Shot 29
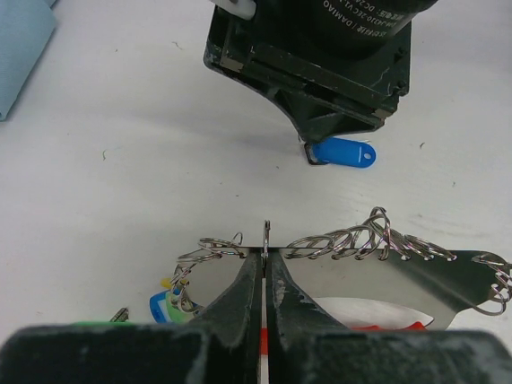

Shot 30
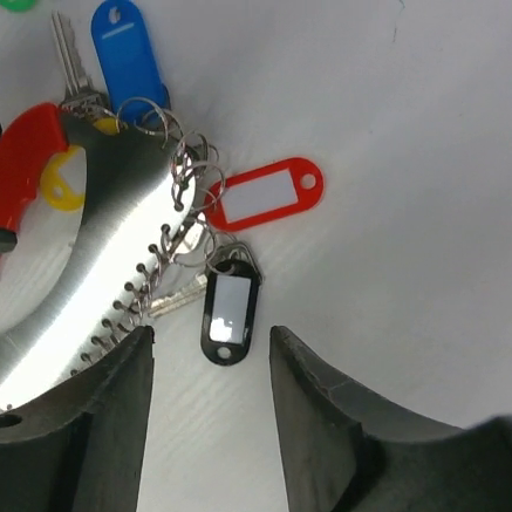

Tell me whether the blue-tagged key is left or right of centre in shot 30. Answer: left
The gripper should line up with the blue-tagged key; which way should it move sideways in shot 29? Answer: right
